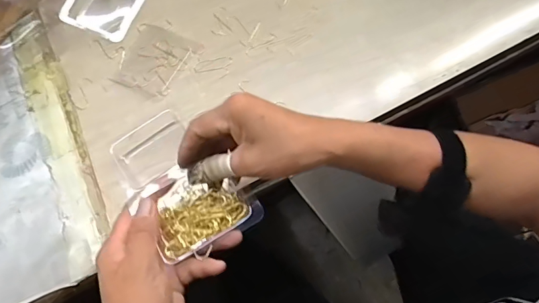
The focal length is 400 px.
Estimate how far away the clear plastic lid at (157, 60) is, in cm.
48.3
